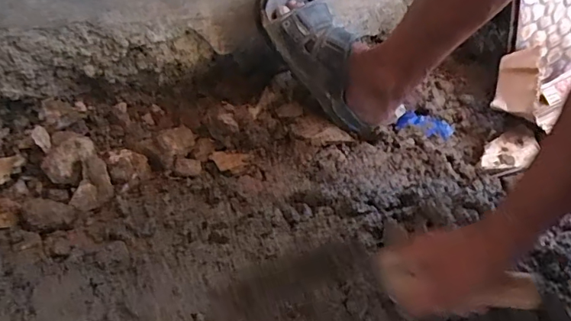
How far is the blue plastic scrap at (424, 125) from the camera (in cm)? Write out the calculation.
Opposite edges: (397, 118), (454, 132)
Actual size ≈ 9.0 cm
Apparent size = √((454 − 397)² + (132 − 118)²) = 59 px
Focal length ≈ 500 px
Depth = focal length × actual size ÷ apparent size = 500 × 9.0 ÷ 59 = 76.3 cm
